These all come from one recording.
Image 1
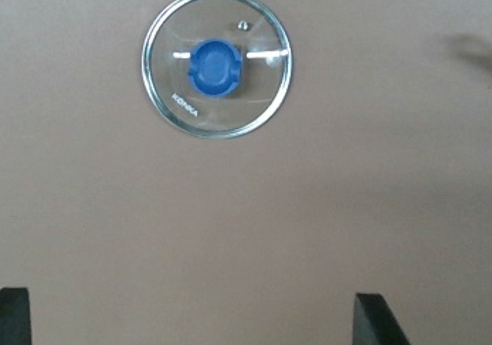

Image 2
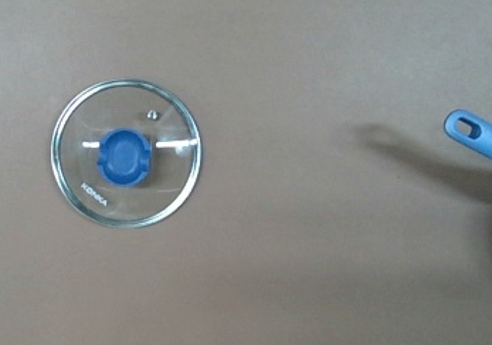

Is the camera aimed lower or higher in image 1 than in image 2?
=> Lower.
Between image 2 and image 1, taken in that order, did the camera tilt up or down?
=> Down.
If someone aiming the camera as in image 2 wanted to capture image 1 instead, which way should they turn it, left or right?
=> Left.
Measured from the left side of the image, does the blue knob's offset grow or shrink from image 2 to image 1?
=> Grow.
